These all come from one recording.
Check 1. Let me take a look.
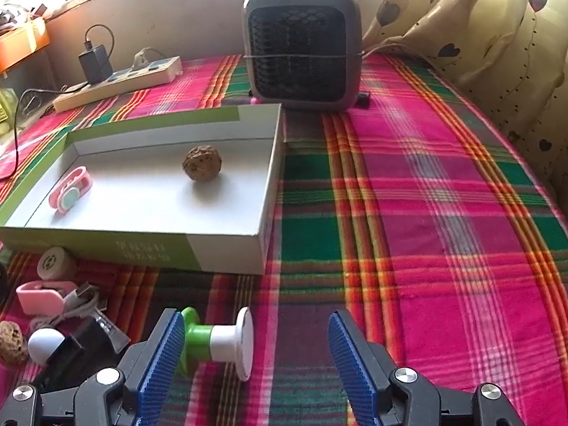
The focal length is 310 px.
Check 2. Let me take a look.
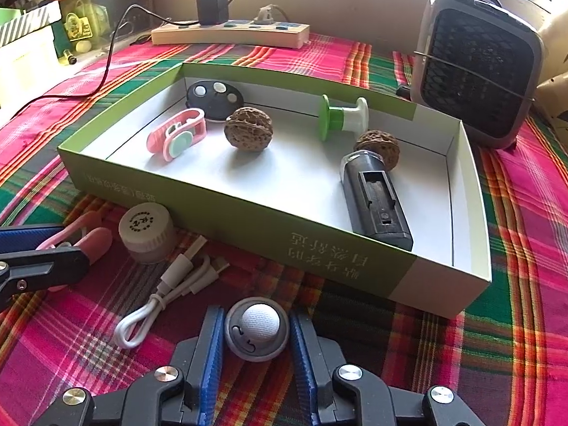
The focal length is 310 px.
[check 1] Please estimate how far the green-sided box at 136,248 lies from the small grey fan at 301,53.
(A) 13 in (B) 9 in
(B) 9 in

